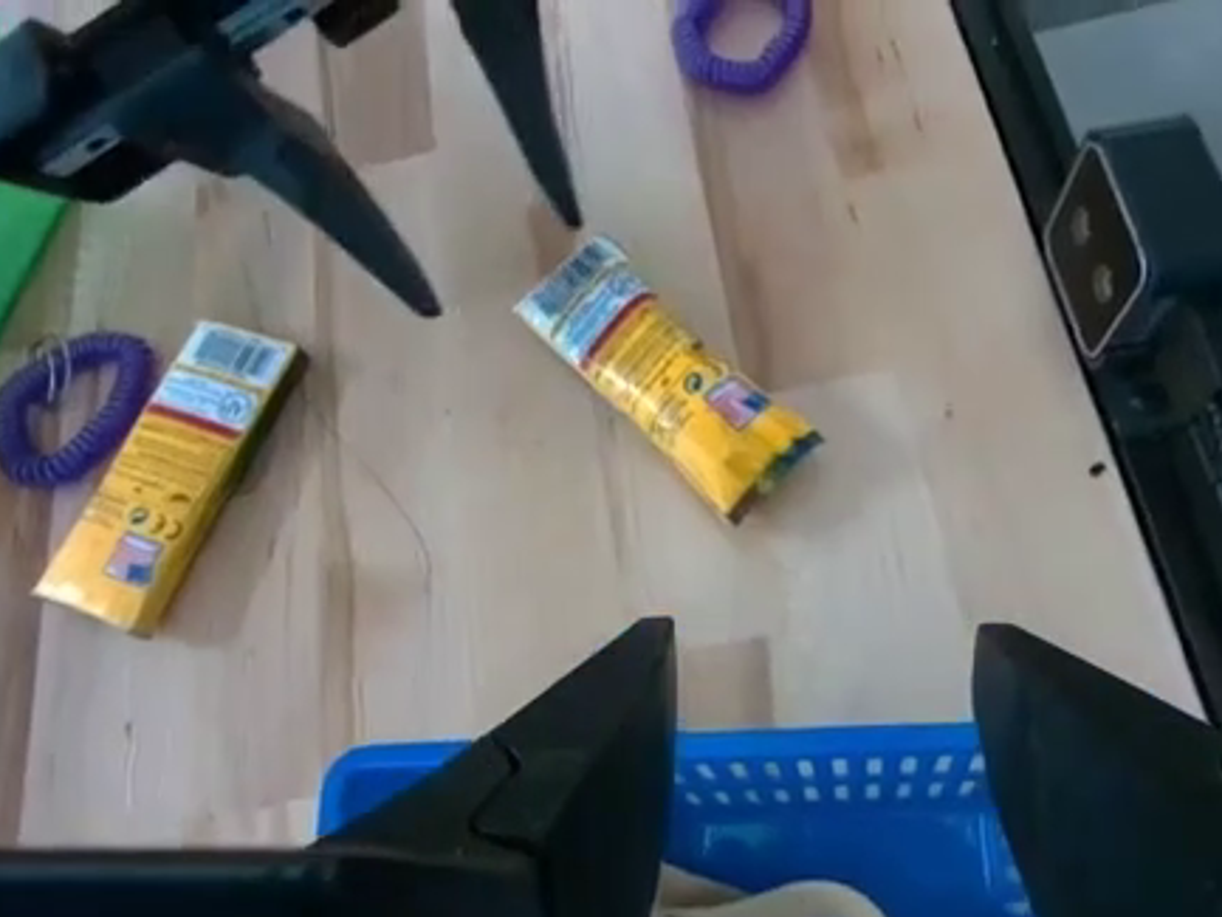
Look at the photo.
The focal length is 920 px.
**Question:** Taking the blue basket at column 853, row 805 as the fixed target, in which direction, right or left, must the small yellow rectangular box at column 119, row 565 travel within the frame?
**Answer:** Right.

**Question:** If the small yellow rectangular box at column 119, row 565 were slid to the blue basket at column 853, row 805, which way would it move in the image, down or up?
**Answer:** Down.

